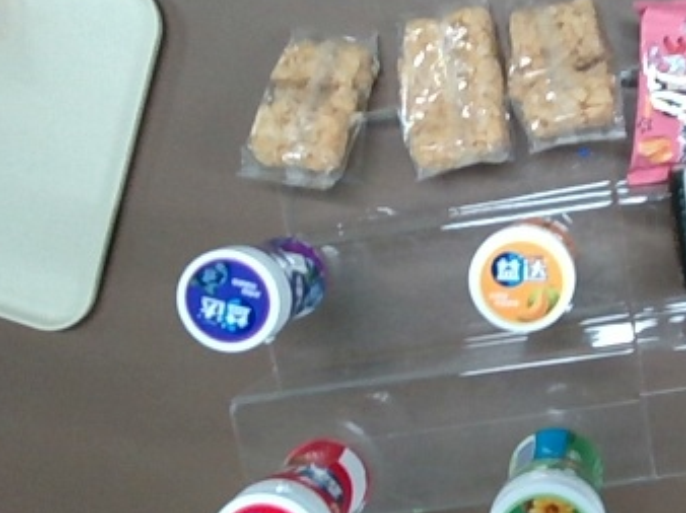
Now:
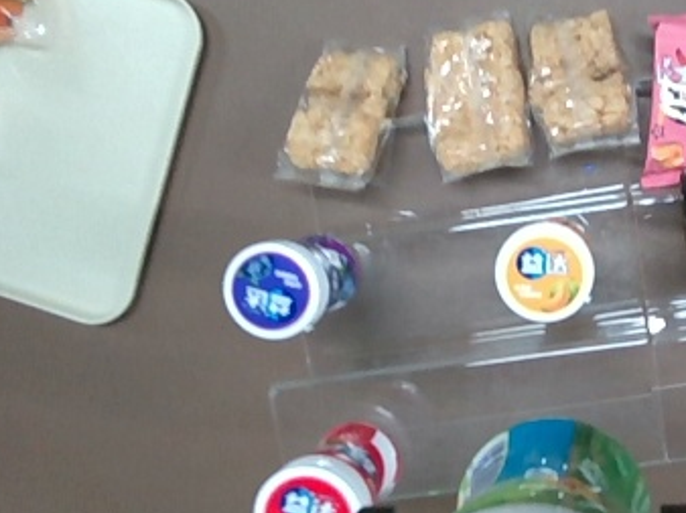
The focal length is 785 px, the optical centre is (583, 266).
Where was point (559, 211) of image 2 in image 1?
[540, 210]
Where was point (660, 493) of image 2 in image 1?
[648, 508]
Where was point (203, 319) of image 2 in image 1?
[167, 324]
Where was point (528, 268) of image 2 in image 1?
[504, 275]
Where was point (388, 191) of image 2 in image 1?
[361, 188]
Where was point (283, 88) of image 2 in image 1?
[248, 79]
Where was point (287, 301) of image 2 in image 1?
[245, 311]
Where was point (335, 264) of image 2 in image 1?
[300, 269]
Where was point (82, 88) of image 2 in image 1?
[34, 80]
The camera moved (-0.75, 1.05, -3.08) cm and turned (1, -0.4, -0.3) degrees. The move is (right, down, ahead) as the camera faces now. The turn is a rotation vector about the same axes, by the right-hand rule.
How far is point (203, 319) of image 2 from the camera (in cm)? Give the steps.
Match in image 1: (167, 324)
Lens distortion: small
With the camera's turn undone = (167, 324) rotated by (-1, 0.4, 0.3) degrees = (173, 335)
Shift in x = 173 - 203 = -30 px
Pixels from centre = 173 - 583 = -410 px
Depth = (focal length · move right - pixels from centre · move ahead) / shift = (785 · (-0.75) - (-410) · (-3.08)) / (-30) = (-588.75 - 1262.8) / (-30) = -1851.55 / (-30) = 61.7 cm
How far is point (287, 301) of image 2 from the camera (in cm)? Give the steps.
Match in image 1: (245, 311)
Lens distortion: small
With the camera's turn undone = (245, 311) rotated by (-1, 0.4, 0.3) degrees = (251, 323)
Shift in x = 251 - 287 = -36 px
Pixels from centre = 251 - 583 = -332 px
Depth = (focal length · move right - pixels from centre · move ahead) / shift = (785 · (-0.75) - (-332) · (-3.08)) / (-36) = (-588.75 - 1022.56) / (-36) = -1611.31 / (-36) = 44.8 cm
